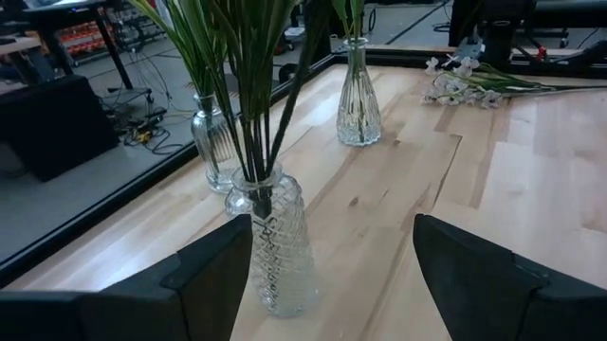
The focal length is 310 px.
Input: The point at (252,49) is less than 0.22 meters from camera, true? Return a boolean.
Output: True
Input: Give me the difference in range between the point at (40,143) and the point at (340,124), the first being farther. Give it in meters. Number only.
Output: 1.613
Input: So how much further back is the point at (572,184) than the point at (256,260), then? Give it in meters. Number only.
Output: 0.117
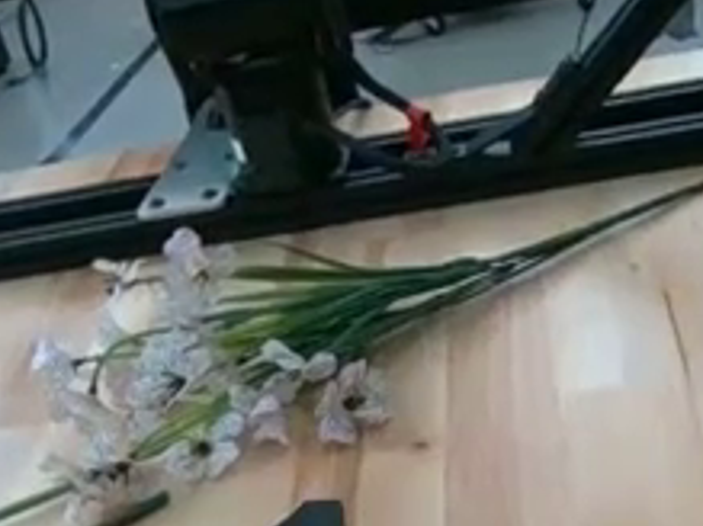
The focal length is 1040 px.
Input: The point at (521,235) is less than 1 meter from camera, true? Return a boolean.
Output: True
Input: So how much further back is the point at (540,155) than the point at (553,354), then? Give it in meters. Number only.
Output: 0.130
